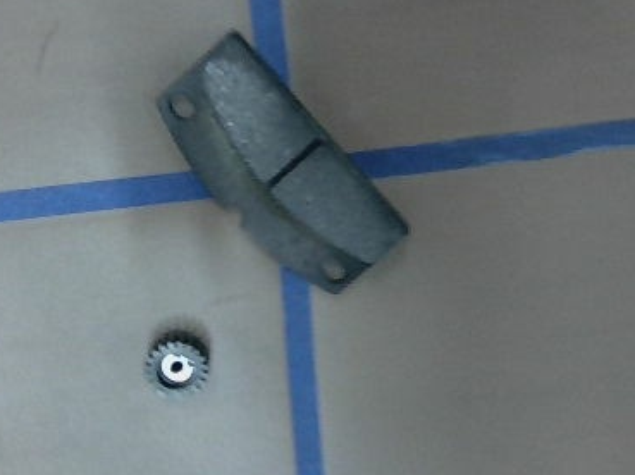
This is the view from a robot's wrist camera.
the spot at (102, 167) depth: 25.8 centimeters
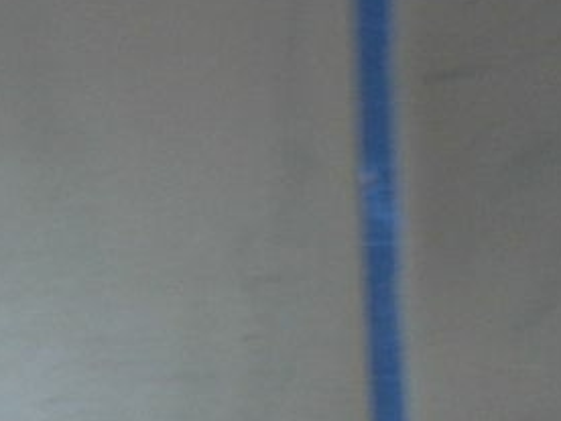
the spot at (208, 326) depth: 26.3 centimeters
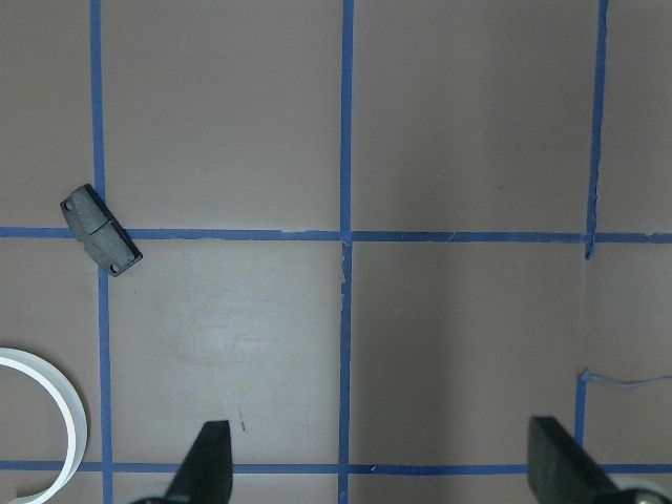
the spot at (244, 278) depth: 48.4 centimeters
